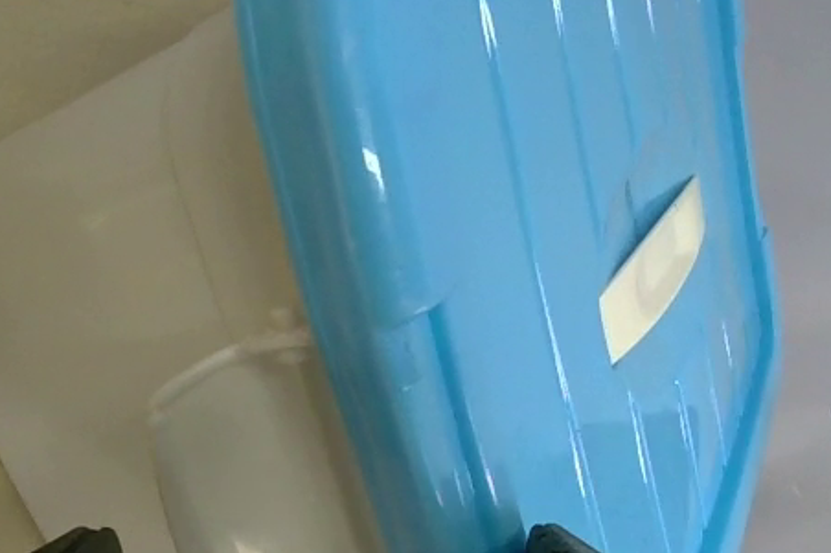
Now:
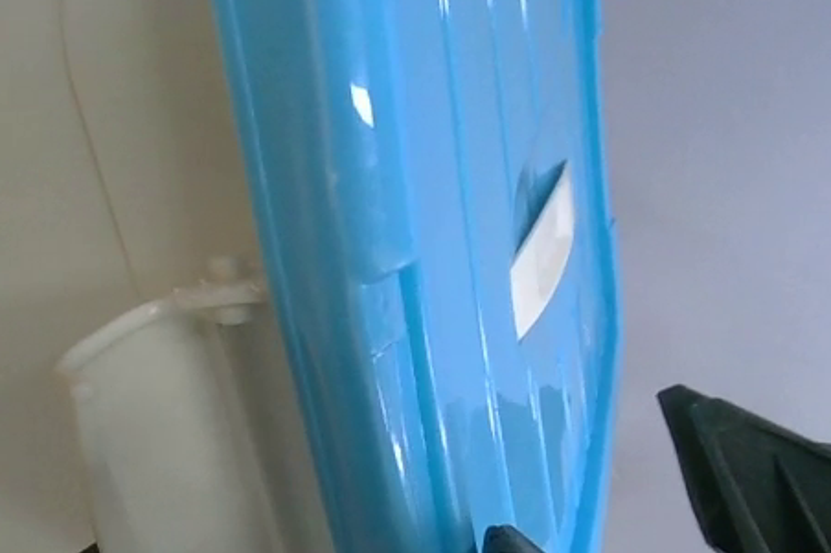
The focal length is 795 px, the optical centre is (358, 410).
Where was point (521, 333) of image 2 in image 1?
[616, 356]
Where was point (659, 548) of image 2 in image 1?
out of view
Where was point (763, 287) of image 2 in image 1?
out of view
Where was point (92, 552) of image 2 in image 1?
on the gripper
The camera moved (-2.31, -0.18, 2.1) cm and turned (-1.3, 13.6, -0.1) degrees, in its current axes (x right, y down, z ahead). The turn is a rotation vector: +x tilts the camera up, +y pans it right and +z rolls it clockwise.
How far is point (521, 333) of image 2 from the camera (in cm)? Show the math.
In image 1: (616, 356)
Lens distortion: small
With the camera's turn undone = (616, 356) rotated by (1.3, -13.6, 0.1) degrees = (419, 341)
Parallax in x = 419 - 521 = -102 px
Pixels from centre = 419 - 358 = 61 px
Depth = (focal length * move right - pixels from centre * move ahead) / parallax = (795 * (-2.31) - 61 * 2.1) / (-102) = (-1836.45 - 128.1) / (-102) = -1964.55 / (-102) = 19.3 cm
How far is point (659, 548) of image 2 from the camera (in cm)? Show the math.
In image 1: out of view, so can't triangulate
Depth by eye ≈ 59.4 cm
